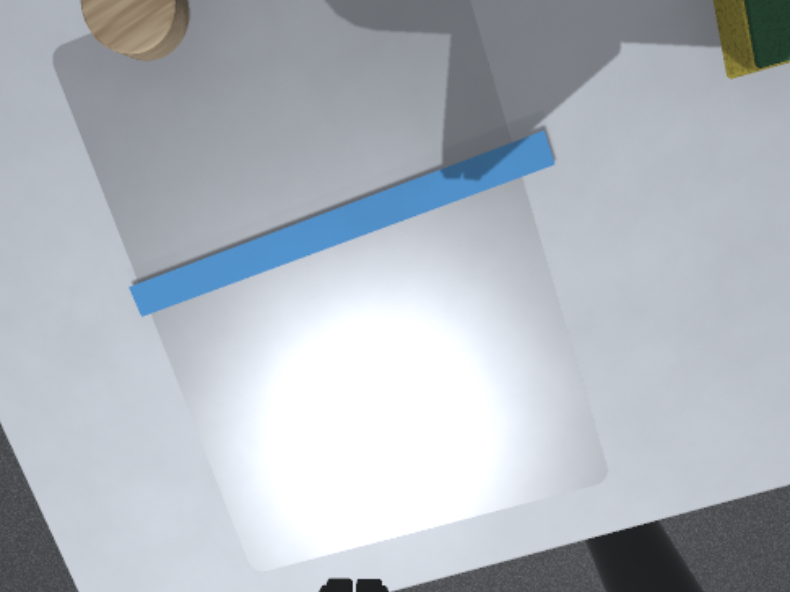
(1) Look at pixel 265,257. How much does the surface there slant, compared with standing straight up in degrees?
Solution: 90°
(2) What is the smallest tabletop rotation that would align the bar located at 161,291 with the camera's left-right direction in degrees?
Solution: 20°
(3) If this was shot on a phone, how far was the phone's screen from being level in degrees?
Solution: 10°
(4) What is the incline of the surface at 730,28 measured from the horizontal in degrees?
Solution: 90°
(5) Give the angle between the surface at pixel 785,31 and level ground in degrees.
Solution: 0°
